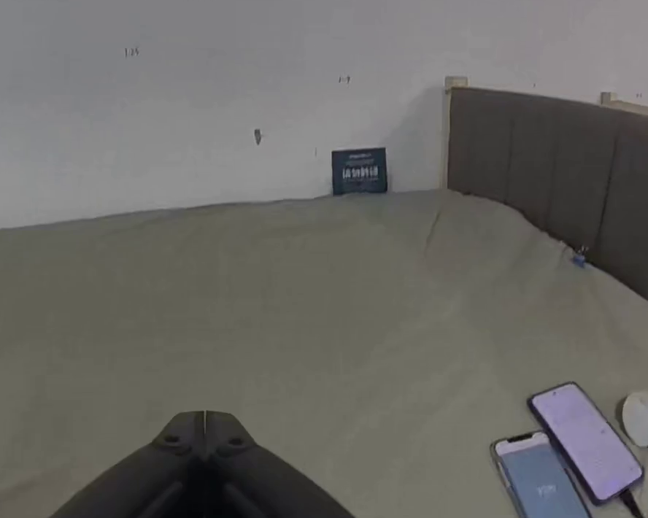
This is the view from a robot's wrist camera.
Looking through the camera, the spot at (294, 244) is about 0.85m away.
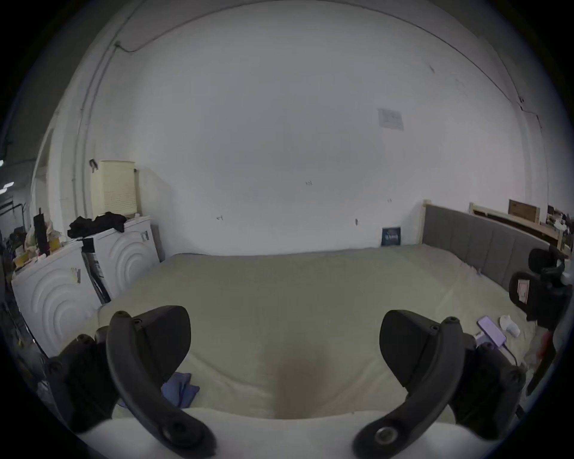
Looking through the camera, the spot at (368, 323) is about 0.46m away.
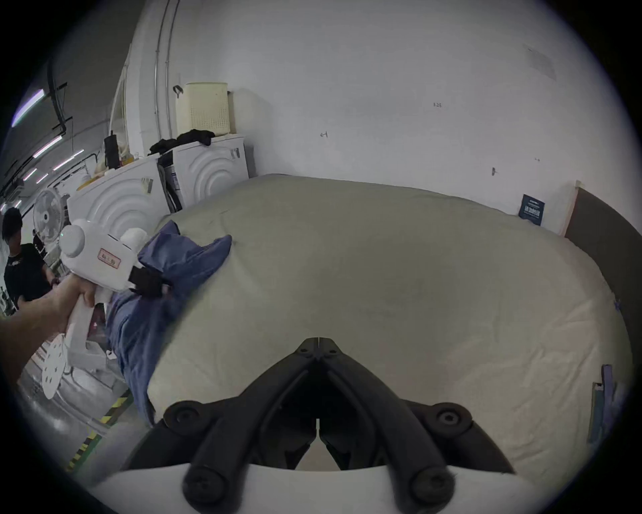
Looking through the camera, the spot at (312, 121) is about 0.98m away.
